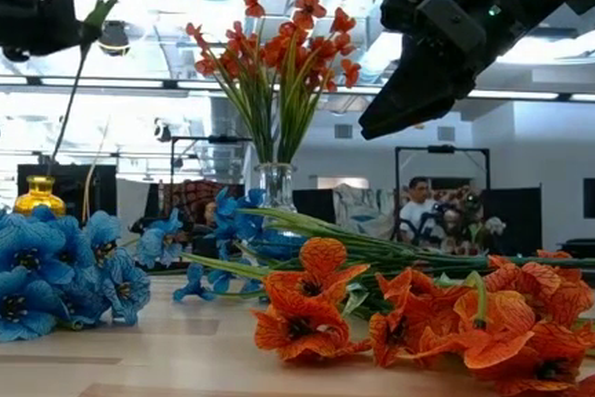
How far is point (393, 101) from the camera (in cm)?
38.1
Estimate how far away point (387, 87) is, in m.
0.382
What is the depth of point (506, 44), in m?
0.381
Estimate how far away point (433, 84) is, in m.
0.363
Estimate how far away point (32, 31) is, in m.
0.535
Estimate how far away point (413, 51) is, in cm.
35.8
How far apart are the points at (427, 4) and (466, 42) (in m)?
0.039
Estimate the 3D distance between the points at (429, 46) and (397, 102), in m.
0.049
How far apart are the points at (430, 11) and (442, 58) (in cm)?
4.2
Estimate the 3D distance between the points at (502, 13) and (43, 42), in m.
0.517
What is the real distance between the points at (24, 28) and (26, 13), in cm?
1.8
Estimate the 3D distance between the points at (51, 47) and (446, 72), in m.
0.480
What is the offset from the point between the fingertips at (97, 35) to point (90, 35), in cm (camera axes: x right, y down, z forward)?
-0.4, 0.6, -1.6
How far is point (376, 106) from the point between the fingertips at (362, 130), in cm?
3.9
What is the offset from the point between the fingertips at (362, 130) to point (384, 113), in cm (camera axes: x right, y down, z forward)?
0.8, -0.8, -3.9
